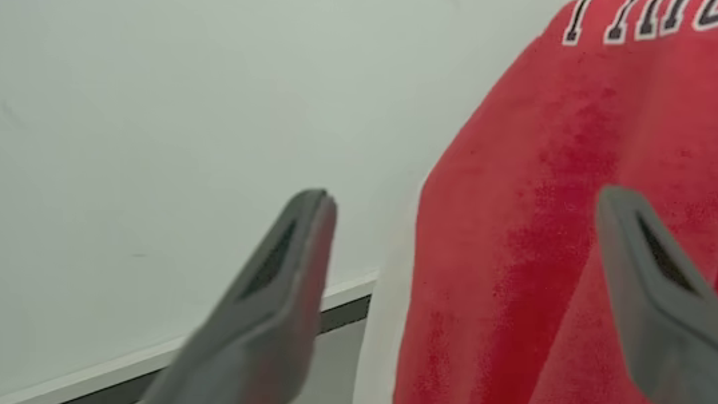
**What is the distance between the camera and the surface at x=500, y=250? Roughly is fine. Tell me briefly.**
16 cm.

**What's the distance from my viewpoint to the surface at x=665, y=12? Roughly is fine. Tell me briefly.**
The surface at x=665, y=12 sits about 14 cm away.

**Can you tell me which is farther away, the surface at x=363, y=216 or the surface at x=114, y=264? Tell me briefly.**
The surface at x=363, y=216 is more distant.

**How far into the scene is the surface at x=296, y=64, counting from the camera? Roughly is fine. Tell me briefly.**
Roughly 68 cm from the viewpoint.

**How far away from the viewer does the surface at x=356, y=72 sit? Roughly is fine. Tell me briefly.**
Close to 72 cm.

